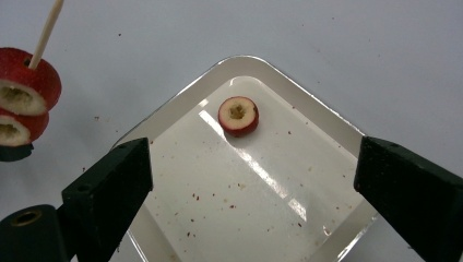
From the image, the width of the red cored fruit near (238, 111) is estimated at three centimetres.
Between the thin wooden skewer near (37, 57) and the white tray near (254, 200), the one closer to the camera is the thin wooden skewer.
Measured from the camera, the red cored fruit near (238, 111) is seventeen centimetres away.
The thin wooden skewer near (37, 57) and the red cored fruit near (238, 111) are twelve centimetres apart.
